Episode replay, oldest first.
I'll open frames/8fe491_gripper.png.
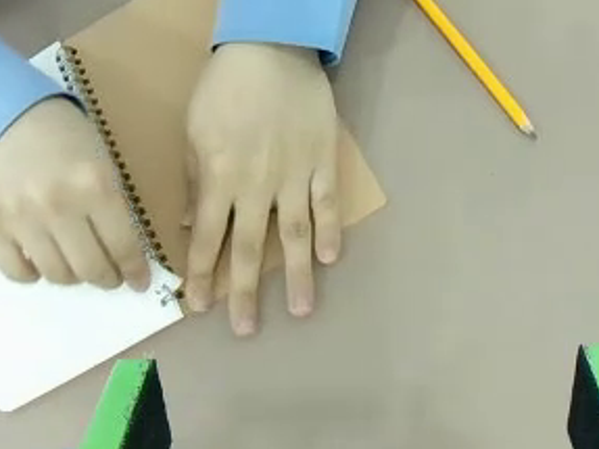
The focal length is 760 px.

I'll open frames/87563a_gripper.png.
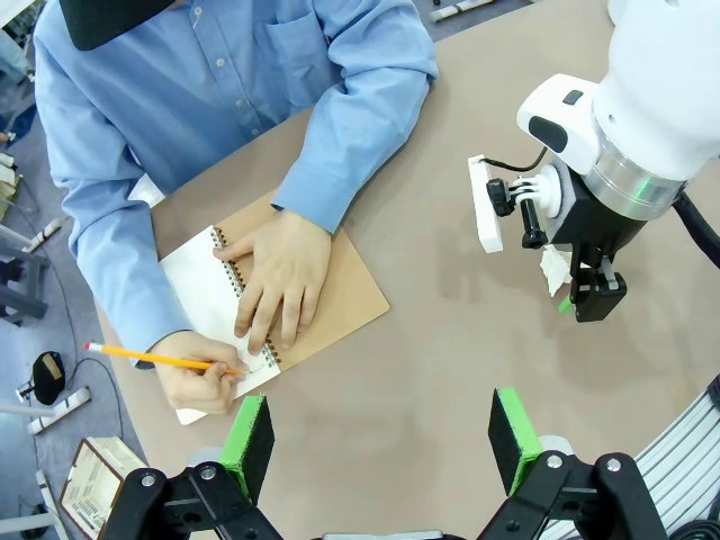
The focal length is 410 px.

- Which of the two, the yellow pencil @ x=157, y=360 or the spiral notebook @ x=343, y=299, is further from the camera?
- the spiral notebook
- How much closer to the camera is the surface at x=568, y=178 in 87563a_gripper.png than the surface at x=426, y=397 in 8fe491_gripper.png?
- 17.4 centimetres
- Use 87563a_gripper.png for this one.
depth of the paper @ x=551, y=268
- about 40.4 centimetres
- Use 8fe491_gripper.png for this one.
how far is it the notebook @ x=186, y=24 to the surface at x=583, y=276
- about 29.6 centimetres
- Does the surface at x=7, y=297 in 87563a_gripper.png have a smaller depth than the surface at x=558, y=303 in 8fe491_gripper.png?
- nope
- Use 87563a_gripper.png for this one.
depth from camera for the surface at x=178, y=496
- about 8.8 centimetres
